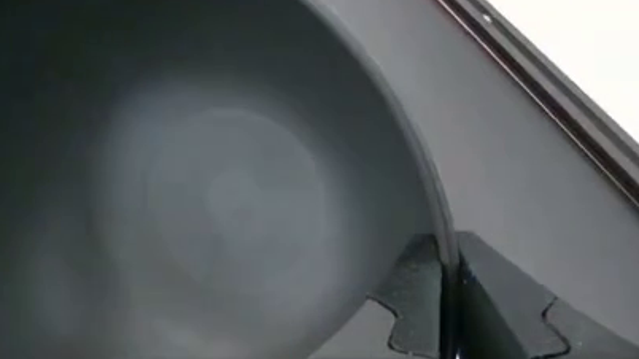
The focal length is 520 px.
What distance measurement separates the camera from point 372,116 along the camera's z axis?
11.3 centimetres

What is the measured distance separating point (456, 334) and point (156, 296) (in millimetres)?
96

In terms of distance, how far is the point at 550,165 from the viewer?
1.046ft

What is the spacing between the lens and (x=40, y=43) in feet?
0.43

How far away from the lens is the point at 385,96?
0.09 meters

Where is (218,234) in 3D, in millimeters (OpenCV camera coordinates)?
(-28, 15, 150)

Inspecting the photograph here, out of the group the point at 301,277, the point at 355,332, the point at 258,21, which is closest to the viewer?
the point at 355,332

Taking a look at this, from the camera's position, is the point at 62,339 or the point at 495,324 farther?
the point at 62,339

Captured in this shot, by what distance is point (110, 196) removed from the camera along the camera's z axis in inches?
6.04

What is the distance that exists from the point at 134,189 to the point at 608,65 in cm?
141.0

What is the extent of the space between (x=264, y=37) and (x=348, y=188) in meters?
0.04

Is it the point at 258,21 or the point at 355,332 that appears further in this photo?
the point at 258,21

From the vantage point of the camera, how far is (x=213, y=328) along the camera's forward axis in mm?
150

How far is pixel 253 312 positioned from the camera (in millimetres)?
147

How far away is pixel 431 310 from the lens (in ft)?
0.23

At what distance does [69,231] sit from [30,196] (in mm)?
13

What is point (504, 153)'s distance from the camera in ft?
1.09

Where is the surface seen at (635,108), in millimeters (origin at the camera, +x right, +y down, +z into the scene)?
(785, -176, 1179)

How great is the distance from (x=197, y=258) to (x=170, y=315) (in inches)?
0.69

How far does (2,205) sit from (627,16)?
1.57m

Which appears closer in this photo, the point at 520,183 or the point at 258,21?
the point at 258,21

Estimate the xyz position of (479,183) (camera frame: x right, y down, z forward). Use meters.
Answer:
(0.106, 0.003, 0.329)

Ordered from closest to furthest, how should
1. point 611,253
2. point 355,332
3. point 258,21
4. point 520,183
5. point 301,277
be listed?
point 355,332, point 258,21, point 301,277, point 611,253, point 520,183
